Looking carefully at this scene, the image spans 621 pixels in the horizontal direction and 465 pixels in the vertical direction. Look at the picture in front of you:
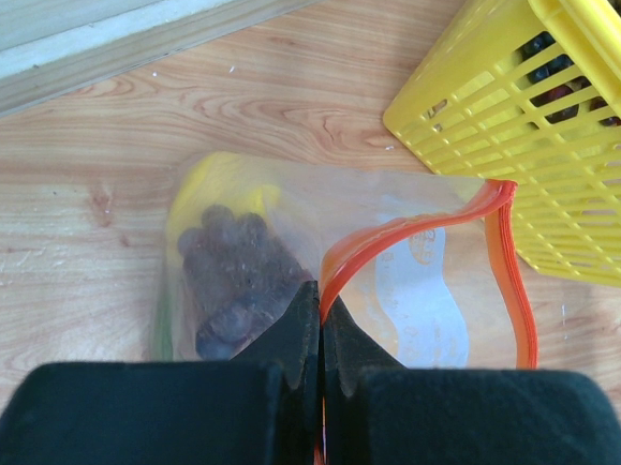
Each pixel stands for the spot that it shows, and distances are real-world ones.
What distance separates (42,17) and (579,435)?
15.98 inches

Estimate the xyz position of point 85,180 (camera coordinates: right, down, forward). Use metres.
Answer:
(-0.173, -0.040, 0.326)

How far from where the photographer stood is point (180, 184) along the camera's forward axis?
13.70 inches

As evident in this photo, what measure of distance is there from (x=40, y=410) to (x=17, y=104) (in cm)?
35.1

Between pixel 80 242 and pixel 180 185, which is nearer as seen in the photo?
pixel 80 242

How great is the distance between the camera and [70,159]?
0.323 meters

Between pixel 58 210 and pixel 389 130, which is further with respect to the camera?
pixel 389 130

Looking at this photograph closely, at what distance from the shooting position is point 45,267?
31.2 centimetres

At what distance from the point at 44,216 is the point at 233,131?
0.525 feet

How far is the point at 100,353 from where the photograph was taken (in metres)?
0.319

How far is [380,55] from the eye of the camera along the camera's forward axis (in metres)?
0.419

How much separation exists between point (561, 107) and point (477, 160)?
0.105 m

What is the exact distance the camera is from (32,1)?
0.320m

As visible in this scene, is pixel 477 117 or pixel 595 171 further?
pixel 477 117

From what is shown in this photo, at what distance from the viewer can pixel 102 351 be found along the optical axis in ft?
1.049

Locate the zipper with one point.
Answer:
(402, 228)

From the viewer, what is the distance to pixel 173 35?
325mm

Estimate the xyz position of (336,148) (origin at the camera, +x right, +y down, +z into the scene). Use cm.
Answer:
(2.4, -7.9, 39.6)
